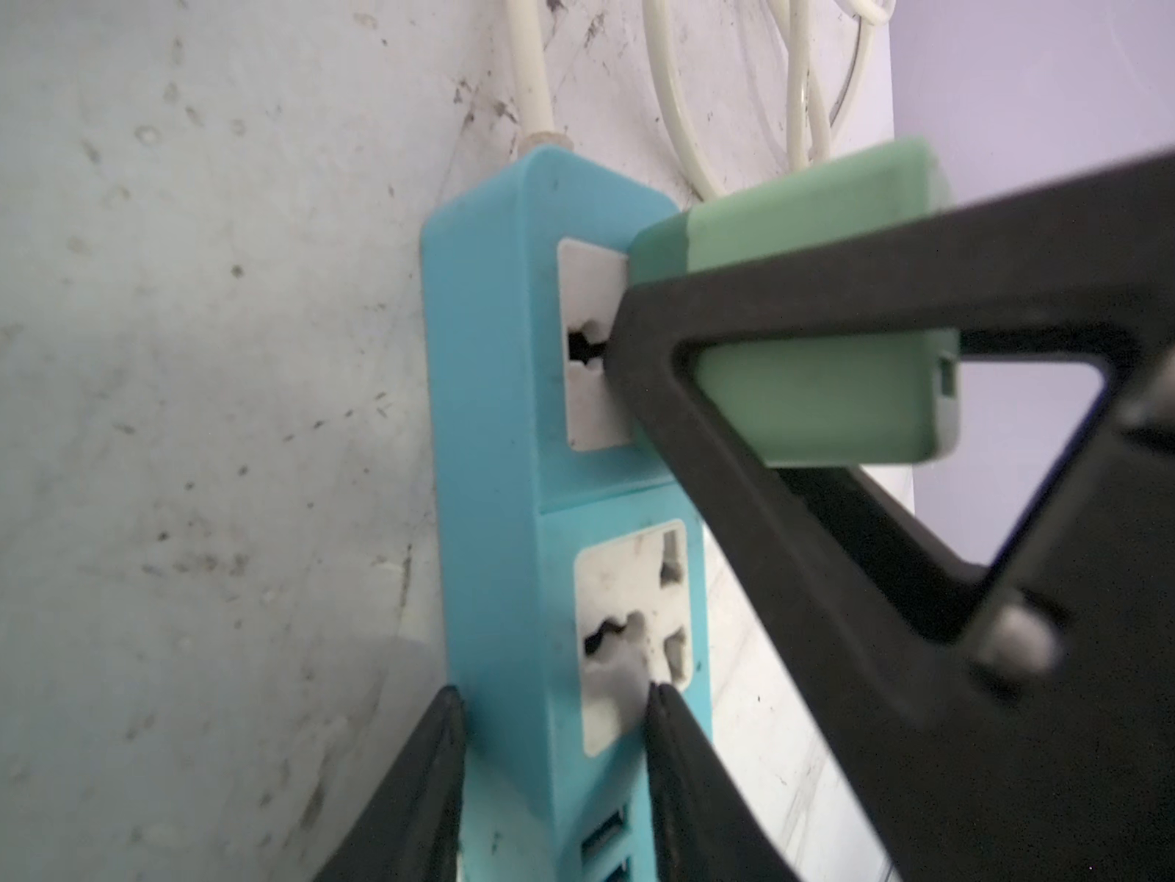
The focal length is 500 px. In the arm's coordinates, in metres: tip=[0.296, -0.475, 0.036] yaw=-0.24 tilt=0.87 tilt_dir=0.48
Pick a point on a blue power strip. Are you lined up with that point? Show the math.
Blue power strip: at (534, 500)
Where the gripper would land if it went straight down: (556, 721)
Offset right in the picture ≈ -0.014 m
Offset up in the picture ≈ 0.039 m
Picture right, in the arm's axes = (cos(yaw), sin(yaw)) = (cos(-0.24), sin(-0.24)) = (0.971, -0.238)
Picture up, in the arm's axes = (-sin(yaw), cos(yaw)) = (0.238, 0.971)
Move = offset right * picture right + offset up * picture up = -0.014 * (0.971, -0.238) + 0.039 * (0.238, 0.971) = (-0.004, 0.041) m
Target = tip + move = (0.296, -0.475) + (-0.004, 0.041) = (0.292, -0.434) m
Length of the move = sqrt((-0.004)^2 + 0.041^2) = 0.041 m
Lined up (within 0.02 m)? 0.041 >= 0.02, so no
